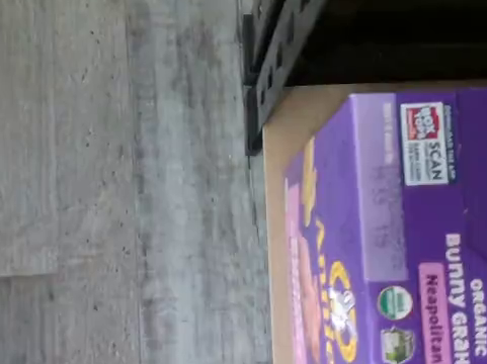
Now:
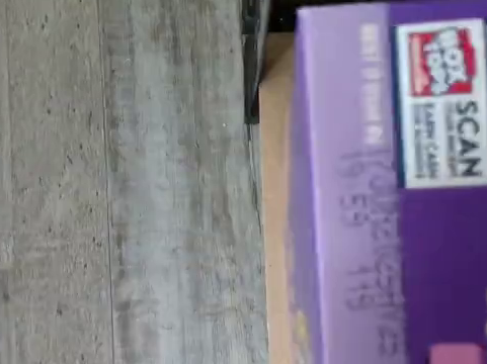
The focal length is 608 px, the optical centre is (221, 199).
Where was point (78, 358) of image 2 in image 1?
[110, 346]
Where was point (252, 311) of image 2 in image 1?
[253, 306]
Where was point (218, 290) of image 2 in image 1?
[225, 289]
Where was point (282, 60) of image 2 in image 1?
[281, 107]
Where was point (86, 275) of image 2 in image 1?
[117, 278]
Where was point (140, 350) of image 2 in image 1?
[161, 339]
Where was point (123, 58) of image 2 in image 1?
[147, 102]
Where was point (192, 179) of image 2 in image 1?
[204, 200]
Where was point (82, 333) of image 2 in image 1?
[114, 325]
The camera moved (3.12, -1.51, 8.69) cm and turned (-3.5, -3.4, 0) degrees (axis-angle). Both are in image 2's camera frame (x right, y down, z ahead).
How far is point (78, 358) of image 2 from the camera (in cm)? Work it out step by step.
Same point in image 1: (110, 346)
Lens distortion: small
With the camera's turn undone = (110, 346) rotated by (3.5, 3.4, 0) degrees = (148, 306)
Disparity in x = 148 − 78 = 70 px
Pixels from centre = 148 − 221 = -73 px
Depth = (focal length × move right − pixels from centre × move ahead) / disparity = (608 × 3.12 − (-73) × 8.69) / 70 = (1896.96 − (-634.37)) / 70 = 2531.33 / 70 = 36.2 cm
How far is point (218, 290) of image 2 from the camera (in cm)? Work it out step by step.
Same point in image 1: (225, 289)
Lens distortion: small
With the camera's turn undone = (225, 289) rotated by (3.5, 3.4, 0) degrees = (261, 251)
Disparity in x = 261 − 218 = 43 px
Pixels from centre = 261 − 221 = 40 px
Depth = (focal length × move right − pixels from centre × move ahead) / disparity = (608 × 3.12 − 40 × 8.69) / 43 = (1896.96 − 347.6) / 43 = 1549.36 / 43 = 36.0 cm
